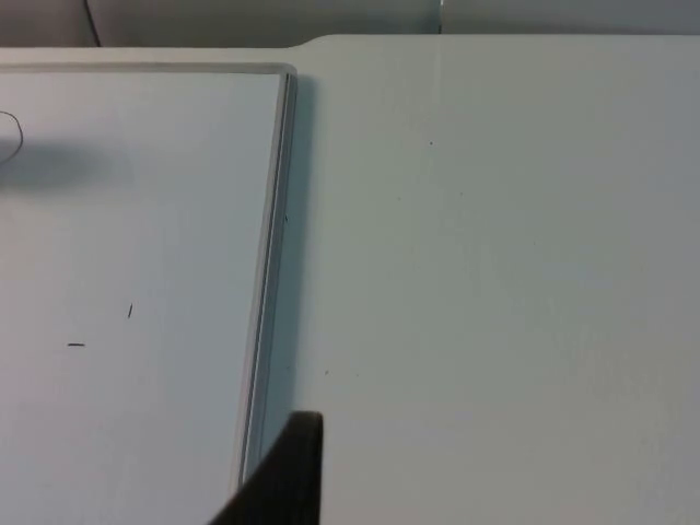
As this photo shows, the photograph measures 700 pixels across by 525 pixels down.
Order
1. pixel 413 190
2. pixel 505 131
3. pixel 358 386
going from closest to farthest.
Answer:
pixel 358 386 < pixel 413 190 < pixel 505 131

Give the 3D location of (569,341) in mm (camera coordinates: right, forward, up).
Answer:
(149, 455, -41)

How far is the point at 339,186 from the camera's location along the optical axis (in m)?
0.564

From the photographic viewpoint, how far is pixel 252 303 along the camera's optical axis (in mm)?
475

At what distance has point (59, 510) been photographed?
38.1 cm

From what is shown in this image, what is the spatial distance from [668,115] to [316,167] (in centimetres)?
32.9

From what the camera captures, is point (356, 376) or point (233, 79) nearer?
point (356, 376)

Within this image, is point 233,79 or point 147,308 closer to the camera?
point 147,308

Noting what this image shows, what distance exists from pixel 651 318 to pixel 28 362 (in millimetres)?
423

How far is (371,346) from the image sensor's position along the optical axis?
455mm

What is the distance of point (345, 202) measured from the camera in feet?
1.806

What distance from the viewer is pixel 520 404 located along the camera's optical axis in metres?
0.424

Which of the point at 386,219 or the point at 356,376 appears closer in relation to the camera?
the point at 356,376

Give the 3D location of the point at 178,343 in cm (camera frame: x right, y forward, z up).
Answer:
(-11.5, 45.3, -4.2)

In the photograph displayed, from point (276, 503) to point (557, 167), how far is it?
0.540 m

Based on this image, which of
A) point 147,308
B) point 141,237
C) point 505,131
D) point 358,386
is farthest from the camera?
point 505,131

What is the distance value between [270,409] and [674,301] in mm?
293

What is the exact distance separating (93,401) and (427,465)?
213mm

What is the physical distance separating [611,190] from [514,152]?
8.8 centimetres

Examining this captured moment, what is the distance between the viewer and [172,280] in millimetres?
490

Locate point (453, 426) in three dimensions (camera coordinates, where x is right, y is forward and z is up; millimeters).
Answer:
(65, 415, -90)

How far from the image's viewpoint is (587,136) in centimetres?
60.1

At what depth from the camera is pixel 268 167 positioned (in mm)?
573
